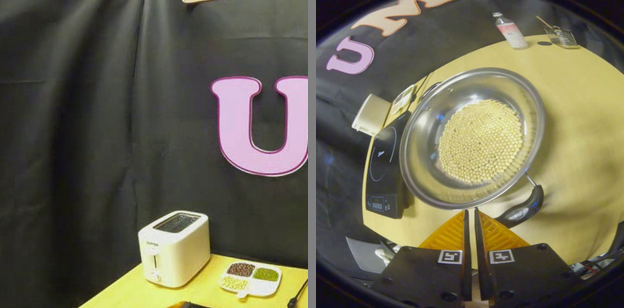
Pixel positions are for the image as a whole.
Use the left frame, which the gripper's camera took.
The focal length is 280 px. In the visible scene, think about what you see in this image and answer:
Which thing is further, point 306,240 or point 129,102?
point 129,102

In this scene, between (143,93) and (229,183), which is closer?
(229,183)

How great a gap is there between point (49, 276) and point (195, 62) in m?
0.839

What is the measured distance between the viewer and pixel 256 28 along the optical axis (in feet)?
2.078

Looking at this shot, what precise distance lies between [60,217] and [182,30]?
0.727 metres

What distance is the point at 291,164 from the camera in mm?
603

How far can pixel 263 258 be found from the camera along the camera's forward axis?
0.684 meters

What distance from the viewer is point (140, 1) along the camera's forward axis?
2.816ft

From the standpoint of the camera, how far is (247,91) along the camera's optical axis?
0.652 meters

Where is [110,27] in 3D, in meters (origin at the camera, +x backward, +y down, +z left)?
(-0.827, -0.467, 0.184)

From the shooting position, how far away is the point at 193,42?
0.765m

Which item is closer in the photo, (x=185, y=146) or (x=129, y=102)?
(x=185, y=146)

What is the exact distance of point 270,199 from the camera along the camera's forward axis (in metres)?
0.655

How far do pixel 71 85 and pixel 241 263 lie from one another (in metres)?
0.761

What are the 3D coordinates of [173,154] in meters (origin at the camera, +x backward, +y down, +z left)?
(-0.827, 0.002, -0.058)

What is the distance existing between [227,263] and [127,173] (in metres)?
0.454

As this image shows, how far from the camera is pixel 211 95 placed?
725 millimetres
